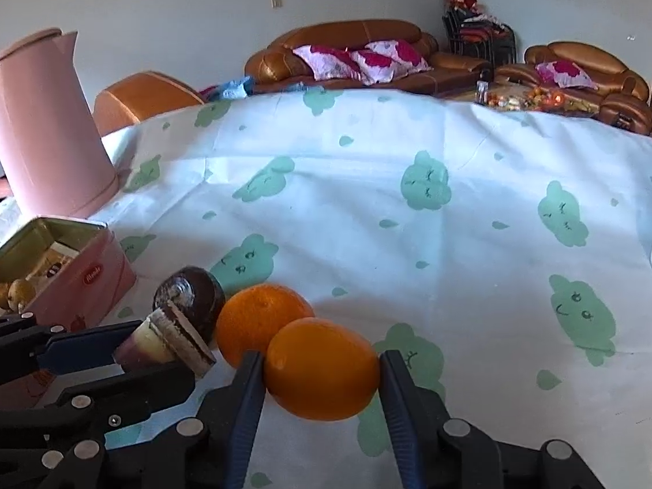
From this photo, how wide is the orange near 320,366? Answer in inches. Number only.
1.5
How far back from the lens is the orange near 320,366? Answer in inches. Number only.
4.2
